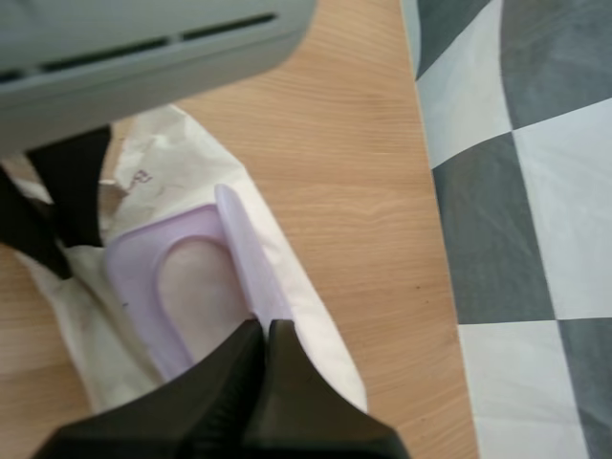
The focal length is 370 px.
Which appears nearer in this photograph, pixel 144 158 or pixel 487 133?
pixel 144 158

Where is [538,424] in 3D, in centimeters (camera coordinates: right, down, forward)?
(18.4, 15.3, 29.3)

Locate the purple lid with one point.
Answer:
(251, 259)

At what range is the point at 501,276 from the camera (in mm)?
314

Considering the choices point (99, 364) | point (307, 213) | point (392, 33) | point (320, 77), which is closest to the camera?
point (99, 364)

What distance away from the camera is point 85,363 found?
0.533 ft

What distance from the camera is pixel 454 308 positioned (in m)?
0.34

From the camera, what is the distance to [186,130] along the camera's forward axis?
0.20 meters

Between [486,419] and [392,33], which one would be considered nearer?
[486,419]

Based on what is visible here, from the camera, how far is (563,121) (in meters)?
0.28

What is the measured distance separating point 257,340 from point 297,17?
0.255 feet

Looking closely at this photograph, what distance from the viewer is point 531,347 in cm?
29.8

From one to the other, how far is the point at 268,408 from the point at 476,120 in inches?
13.37

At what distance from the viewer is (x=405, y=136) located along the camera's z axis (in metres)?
0.35

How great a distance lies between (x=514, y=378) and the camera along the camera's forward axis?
306mm

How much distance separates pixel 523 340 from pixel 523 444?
0.08 meters

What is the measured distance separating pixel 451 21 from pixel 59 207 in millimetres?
385

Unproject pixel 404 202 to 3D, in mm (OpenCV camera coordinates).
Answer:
(85, -28, 331)
